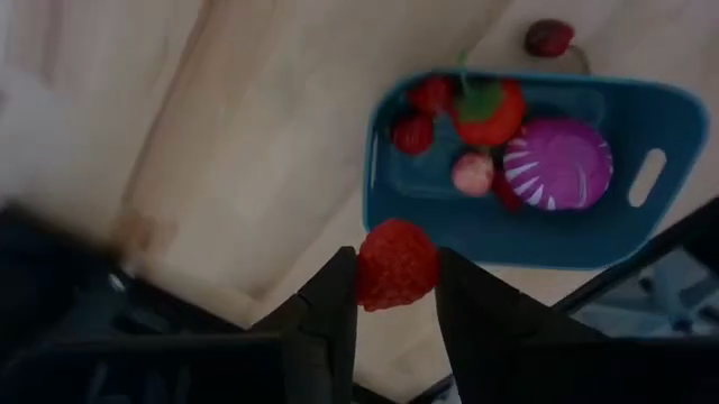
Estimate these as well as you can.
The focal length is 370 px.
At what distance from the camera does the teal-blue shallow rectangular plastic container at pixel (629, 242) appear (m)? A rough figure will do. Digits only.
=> 0.20
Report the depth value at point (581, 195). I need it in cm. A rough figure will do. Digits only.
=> 20
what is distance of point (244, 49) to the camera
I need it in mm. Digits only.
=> 216
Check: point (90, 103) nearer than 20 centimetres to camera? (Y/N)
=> N.
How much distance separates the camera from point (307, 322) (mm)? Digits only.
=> 63
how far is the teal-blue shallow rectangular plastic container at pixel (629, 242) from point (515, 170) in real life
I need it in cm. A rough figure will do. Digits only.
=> 7
